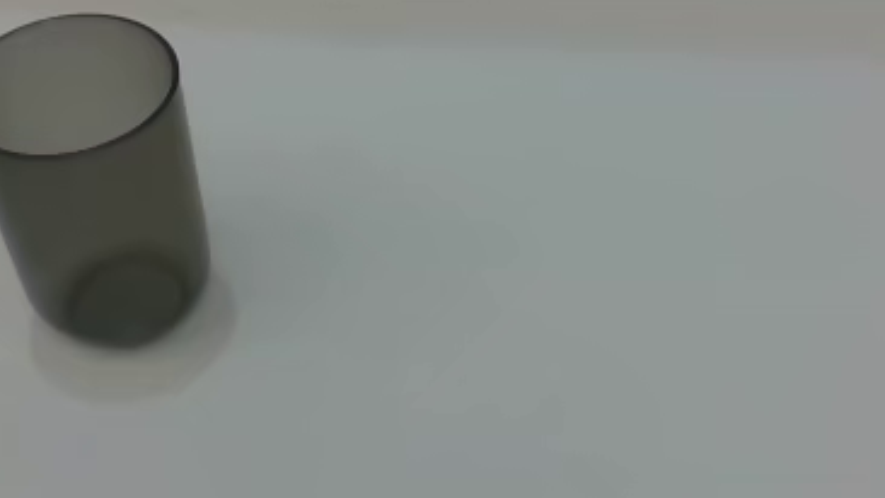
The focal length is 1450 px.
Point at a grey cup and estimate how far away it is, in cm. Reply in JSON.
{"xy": [85, 175], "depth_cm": 42.3}
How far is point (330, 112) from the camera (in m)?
0.57
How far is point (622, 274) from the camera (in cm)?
50.0
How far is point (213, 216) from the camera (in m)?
0.53
